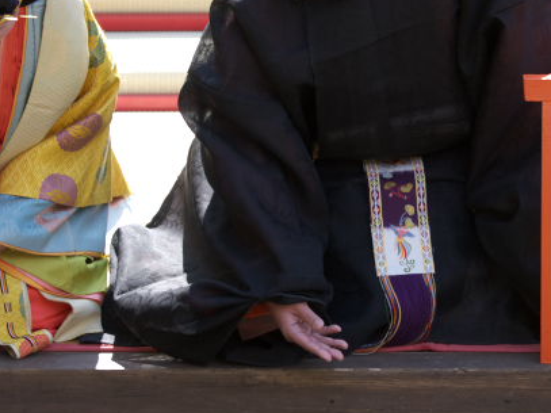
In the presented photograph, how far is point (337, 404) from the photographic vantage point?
8.20 meters

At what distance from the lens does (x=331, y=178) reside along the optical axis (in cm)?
855

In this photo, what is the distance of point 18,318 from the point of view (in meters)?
8.36

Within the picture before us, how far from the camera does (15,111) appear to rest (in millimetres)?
8263

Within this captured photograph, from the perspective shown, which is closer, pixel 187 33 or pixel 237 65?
pixel 237 65

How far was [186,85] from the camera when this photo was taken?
27.3 ft

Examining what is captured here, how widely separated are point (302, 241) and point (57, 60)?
0.71 metres

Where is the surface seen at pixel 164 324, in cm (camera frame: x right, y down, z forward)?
(-26, 27, 816)

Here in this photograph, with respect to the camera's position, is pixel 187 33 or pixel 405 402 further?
pixel 187 33

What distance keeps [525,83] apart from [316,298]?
0.71 metres

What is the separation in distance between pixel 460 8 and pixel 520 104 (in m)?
0.26

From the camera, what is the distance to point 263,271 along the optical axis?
8.03 metres

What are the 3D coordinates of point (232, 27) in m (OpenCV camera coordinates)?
(-0.10, -0.41, 8.08)

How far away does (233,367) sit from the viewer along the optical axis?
8.19 m

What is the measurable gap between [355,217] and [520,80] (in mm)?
593

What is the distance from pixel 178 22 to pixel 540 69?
5.07 m

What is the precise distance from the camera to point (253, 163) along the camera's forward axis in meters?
8.10

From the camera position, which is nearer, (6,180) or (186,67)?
(6,180)

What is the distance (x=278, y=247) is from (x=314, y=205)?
0.27 metres

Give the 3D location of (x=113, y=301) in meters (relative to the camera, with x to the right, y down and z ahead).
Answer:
(-0.40, 0.23, 8.65)

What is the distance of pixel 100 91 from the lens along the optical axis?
27.8 ft
